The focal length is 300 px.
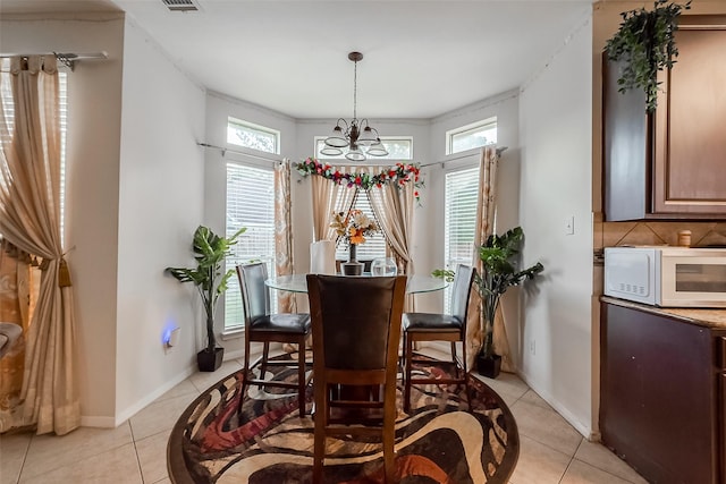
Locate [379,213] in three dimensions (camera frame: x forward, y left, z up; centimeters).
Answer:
(363, -20, 34)

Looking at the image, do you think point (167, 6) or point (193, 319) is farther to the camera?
point (193, 319)

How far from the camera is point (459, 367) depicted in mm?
2912

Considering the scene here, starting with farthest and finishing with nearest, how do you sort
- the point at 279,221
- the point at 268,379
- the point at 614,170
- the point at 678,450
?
the point at 279,221
the point at 268,379
the point at 614,170
the point at 678,450

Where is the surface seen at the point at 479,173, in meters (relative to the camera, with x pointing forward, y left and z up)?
(3.20, -1.22, 0.72)

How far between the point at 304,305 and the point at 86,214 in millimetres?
2126

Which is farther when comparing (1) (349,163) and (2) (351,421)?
(1) (349,163)

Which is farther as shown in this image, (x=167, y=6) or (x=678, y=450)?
(x=167, y=6)

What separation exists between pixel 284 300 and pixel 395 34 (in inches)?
109

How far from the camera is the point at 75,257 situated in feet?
6.83

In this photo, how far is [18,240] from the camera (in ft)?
6.48

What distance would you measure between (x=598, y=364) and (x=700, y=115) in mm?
1551

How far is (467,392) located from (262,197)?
9.37 feet

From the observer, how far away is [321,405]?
1.58 meters

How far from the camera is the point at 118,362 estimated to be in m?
2.11

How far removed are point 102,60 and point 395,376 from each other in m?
2.81

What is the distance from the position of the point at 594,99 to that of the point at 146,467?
3.51 meters

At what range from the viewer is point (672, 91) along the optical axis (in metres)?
1.66

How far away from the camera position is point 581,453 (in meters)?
1.83

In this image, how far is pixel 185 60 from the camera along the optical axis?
2.65 metres

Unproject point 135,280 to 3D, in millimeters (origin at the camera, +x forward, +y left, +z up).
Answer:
(2244, 1675, -284)

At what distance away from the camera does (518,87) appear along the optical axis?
3.02m

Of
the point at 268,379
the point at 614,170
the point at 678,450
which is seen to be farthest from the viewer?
the point at 268,379
